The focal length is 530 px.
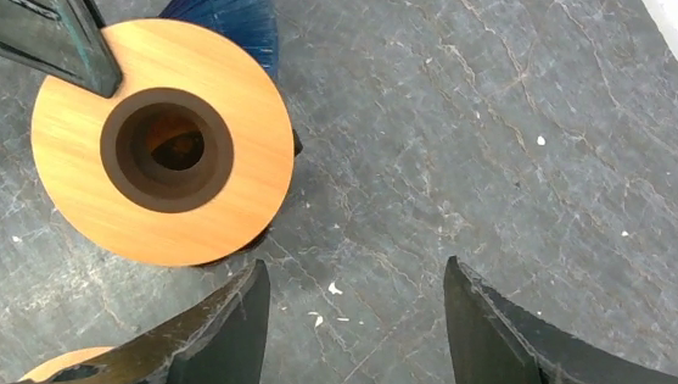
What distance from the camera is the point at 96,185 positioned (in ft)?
0.820

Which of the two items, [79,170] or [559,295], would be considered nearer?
[79,170]

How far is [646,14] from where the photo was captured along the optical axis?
450mm

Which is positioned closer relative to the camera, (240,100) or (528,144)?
(240,100)

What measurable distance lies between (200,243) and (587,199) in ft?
0.997

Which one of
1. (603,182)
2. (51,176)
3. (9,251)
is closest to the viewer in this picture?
(51,176)

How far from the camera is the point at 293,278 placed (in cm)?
38.2

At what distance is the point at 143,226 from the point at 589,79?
368 mm

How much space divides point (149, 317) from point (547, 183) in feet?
1.033

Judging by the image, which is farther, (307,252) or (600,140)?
(600,140)

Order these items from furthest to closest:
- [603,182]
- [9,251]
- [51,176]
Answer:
[603,182] > [9,251] > [51,176]

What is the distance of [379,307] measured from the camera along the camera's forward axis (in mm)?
380

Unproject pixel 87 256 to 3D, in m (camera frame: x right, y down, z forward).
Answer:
(-0.178, 0.046, 0.379)

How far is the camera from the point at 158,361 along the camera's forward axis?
0.265 feet

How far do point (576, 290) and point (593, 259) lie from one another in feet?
0.096

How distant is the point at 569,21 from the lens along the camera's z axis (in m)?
0.445

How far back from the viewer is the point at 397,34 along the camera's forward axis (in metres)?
0.433

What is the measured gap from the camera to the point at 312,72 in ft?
1.380

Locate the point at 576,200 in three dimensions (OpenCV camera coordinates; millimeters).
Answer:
(188, 7, 407)

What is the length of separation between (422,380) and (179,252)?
20.6 cm

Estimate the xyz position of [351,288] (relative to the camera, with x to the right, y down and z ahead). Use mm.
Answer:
(9, 71, 383)

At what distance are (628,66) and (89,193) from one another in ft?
1.384

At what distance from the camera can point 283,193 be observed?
0.264 metres
